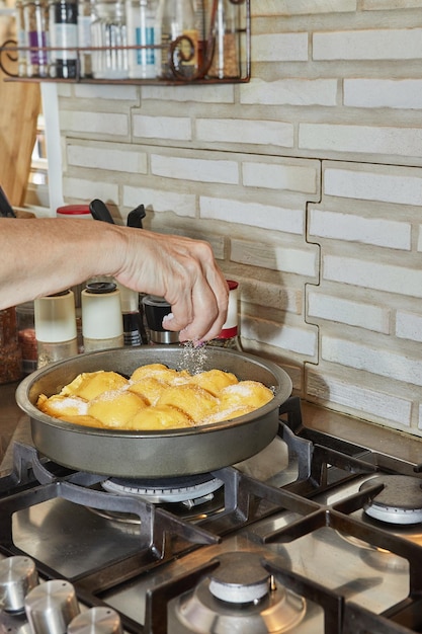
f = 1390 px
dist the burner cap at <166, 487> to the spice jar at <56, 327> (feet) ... 1.3
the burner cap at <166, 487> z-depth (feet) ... 4.5
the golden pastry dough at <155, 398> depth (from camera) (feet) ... 4.7
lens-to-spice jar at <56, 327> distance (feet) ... 5.6
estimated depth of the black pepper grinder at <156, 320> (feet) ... 5.4
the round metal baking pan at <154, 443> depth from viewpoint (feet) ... 4.2
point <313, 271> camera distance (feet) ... 5.3
